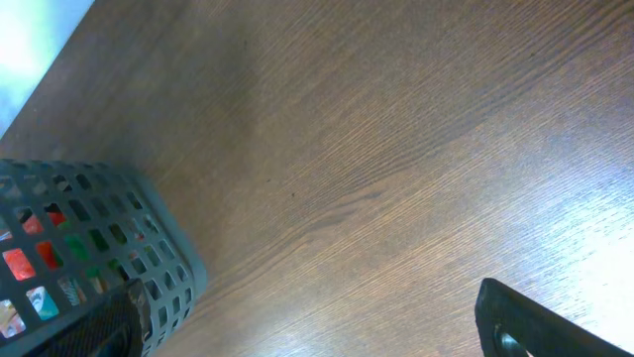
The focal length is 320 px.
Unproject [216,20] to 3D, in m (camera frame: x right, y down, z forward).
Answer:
(-0.114, -0.183, 0.372)

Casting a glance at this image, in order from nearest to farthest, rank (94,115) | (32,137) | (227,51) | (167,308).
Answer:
(167,308), (227,51), (94,115), (32,137)

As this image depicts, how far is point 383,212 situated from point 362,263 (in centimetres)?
6.3

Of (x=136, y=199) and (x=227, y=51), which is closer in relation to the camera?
(x=227, y=51)

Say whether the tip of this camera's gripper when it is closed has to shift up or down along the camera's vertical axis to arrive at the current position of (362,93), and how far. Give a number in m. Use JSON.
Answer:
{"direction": "up", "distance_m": 0.122}

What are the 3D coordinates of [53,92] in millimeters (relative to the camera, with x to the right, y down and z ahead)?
(-381, -124, 467)

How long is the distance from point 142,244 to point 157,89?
19.4cm

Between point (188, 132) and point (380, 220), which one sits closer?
point (380, 220)

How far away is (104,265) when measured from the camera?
0.311 m

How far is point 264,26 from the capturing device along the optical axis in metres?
0.355

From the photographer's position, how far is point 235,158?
1.274 ft

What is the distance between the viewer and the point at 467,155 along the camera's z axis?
31.0 cm

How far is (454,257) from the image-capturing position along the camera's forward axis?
0.326 meters

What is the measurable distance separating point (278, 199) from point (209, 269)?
142mm

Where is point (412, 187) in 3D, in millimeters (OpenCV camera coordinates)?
(101, 11, 330)

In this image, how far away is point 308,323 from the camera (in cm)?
38.8

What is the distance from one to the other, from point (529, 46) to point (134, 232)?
0.443 m

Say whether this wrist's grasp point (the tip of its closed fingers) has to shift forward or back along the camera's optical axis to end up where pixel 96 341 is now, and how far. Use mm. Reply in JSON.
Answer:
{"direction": "back", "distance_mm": 23}

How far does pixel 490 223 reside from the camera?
31.2cm

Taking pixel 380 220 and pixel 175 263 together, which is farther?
pixel 175 263

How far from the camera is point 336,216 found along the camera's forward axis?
1.177 feet

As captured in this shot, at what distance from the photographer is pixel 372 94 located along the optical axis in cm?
32.9

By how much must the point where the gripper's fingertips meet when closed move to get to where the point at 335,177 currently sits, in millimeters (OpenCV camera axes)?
(23, -35, 258)

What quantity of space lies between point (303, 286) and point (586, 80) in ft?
1.127

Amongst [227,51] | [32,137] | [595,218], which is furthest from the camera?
[32,137]

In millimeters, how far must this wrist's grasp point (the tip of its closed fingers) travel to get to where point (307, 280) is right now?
298
